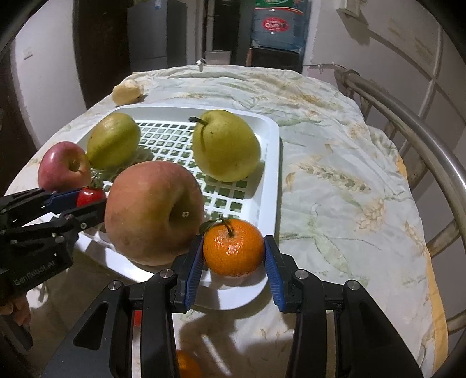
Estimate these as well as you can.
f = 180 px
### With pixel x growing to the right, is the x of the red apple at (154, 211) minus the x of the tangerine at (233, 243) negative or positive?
negative

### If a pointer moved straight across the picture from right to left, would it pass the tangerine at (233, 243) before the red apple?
yes

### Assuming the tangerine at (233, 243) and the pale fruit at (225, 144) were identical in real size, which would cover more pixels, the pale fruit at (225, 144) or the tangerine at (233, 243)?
the tangerine

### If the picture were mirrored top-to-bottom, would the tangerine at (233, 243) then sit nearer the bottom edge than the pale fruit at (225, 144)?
no

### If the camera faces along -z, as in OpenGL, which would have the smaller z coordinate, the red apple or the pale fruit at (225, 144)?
the pale fruit

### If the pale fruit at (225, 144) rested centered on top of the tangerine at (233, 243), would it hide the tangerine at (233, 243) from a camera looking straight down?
yes

